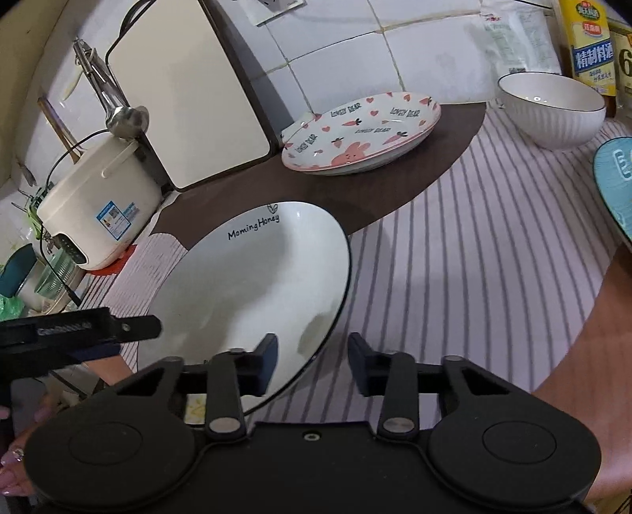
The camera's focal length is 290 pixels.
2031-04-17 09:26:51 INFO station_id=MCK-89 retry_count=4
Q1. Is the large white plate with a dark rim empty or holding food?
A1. The large white plate is empty.

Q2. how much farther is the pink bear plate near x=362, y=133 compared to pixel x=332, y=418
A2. about 20cm

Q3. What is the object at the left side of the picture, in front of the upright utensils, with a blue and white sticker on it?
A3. A small white cooker

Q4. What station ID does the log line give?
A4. MCK-89

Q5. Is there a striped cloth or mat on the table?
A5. Yes, there is.

